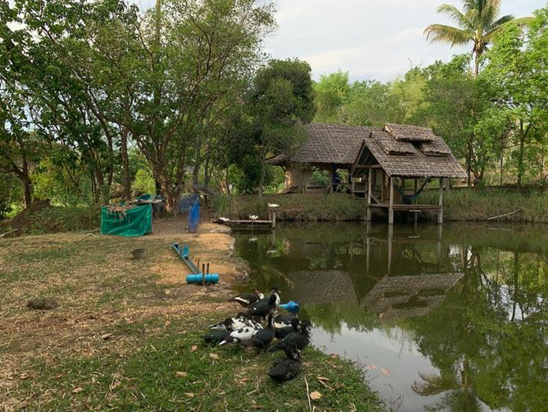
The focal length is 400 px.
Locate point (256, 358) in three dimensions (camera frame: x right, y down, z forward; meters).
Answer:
(-0.19, 1.64, 4.25)

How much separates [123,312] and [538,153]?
25.5 meters

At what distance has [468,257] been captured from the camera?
1214cm

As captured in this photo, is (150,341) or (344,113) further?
(344,113)

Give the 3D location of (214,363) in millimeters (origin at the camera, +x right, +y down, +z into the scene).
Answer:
(-606, 1613, 4052)

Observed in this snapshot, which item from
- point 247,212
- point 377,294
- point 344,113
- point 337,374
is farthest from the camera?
point 344,113

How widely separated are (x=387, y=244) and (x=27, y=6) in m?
14.9

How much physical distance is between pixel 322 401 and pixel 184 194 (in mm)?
22132

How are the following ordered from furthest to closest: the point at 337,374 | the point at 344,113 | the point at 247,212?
the point at 344,113 > the point at 247,212 > the point at 337,374

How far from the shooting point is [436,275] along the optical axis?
989 centimetres

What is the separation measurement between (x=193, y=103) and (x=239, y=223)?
19.1ft

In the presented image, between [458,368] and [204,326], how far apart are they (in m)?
3.21

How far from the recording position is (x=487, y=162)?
2394 centimetres

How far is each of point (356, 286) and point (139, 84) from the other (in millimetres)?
10268

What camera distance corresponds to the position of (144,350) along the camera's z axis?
4.23 m

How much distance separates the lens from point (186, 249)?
909cm

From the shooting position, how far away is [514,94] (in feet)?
68.9

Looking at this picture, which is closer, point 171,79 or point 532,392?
point 532,392

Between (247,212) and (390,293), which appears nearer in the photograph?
(390,293)

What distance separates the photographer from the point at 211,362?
160 inches

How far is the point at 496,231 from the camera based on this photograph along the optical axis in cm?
1782

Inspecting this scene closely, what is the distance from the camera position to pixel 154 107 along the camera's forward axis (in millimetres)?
14429

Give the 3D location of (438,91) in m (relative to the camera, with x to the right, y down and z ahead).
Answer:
(9.46, -6.57, 22.83)
